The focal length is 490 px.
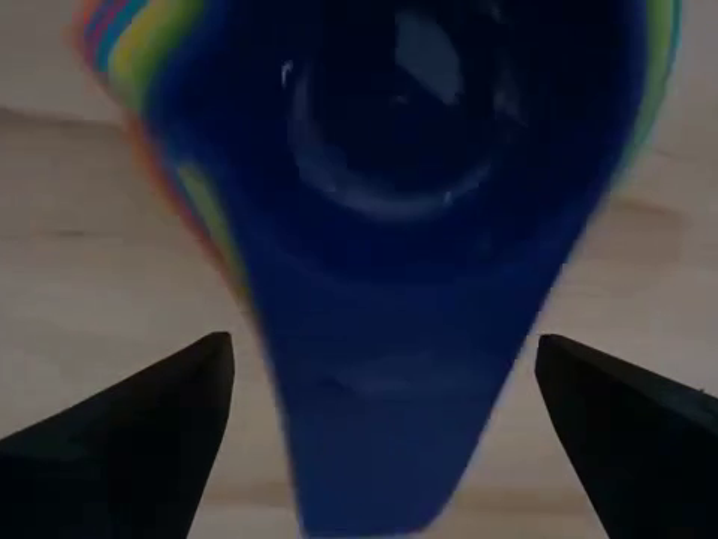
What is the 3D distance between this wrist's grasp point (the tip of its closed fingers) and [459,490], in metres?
0.117

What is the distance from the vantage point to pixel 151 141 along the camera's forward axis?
12.4cm

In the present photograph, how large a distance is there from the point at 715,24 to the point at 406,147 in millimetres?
86

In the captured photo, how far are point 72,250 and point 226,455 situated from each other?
0.089m

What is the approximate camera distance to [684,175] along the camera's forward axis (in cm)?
14.6

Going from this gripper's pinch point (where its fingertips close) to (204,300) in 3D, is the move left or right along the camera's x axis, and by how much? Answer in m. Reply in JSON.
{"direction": "left", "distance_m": 0.055}

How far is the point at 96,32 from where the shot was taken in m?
0.111

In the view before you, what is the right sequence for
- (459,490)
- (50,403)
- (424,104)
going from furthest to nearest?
(459,490)
(50,403)
(424,104)

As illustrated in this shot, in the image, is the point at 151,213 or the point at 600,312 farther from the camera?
the point at 600,312

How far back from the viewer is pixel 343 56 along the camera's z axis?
0.121 meters

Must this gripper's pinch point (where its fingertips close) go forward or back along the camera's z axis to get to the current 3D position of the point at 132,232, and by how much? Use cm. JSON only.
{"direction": "forward", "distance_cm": 2.4}

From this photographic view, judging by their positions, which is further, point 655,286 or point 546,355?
point 655,286

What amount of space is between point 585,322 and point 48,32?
0.576ft

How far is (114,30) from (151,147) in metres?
0.028

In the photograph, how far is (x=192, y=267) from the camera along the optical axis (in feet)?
0.459

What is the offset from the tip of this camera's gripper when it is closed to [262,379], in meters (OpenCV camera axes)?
(-0.040, 0.017, 0.051)

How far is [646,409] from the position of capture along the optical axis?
0.074 meters

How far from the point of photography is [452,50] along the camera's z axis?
12.4cm

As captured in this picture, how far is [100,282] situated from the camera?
0.139 metres

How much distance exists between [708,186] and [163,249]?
0.164m

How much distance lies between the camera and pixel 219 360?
9.5 cm

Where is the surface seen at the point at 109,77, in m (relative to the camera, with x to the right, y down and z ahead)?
(-0.060, -0.047, 0.116)

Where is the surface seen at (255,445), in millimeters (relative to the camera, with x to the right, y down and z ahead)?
(-38, 63, 173)

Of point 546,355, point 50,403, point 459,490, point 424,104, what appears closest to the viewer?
point 546,355

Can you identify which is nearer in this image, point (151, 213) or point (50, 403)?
point (151, 213)

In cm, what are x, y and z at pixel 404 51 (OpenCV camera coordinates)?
(1.1, -5.5, 12.2)

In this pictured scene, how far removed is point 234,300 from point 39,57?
78 mm
